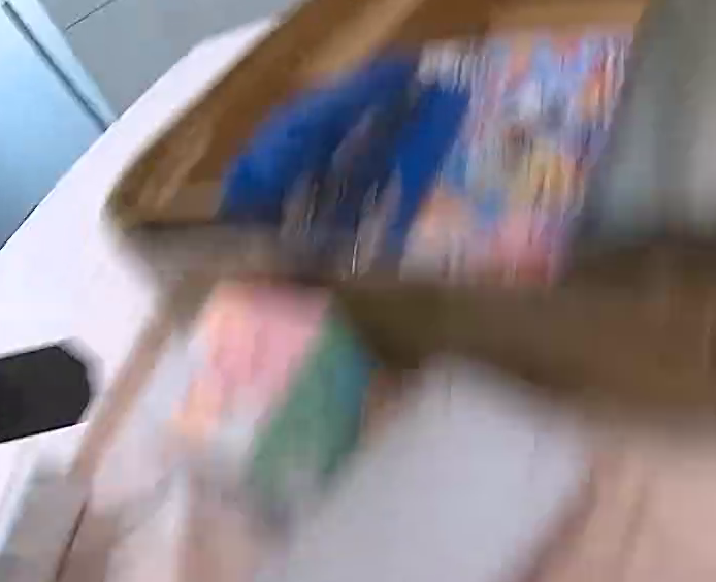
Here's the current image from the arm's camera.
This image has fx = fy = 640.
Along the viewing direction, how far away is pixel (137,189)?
roughly 32.5 centimeters

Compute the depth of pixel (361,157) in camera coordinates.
roughly 28.9 centimeters

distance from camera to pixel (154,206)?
roughly 32.2 centimeters

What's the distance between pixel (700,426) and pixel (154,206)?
roughly 27.4 centimeters

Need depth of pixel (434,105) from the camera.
roughly 31.5 centimeters

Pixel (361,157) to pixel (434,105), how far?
roughly 5.5 centimeters

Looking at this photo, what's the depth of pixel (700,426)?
roughly 19.6 centimeters

